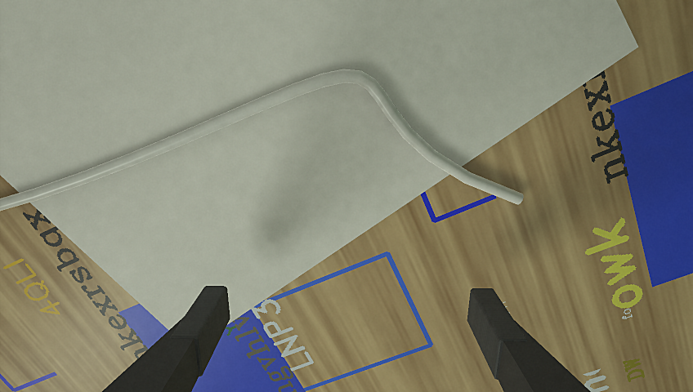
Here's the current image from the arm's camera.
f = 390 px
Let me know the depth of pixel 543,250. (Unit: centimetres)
Close to 18.2 cm.
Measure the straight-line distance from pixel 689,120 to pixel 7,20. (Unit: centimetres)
roughly 27.3 cm
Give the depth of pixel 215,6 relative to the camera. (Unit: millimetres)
Roughly 148 mm from the viewpoint.
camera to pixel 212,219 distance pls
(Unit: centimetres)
The camera is 17.7 cm from pixel 212,219.
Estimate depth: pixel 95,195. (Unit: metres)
Depth: 0.174 m.
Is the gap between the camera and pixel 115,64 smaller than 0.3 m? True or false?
True
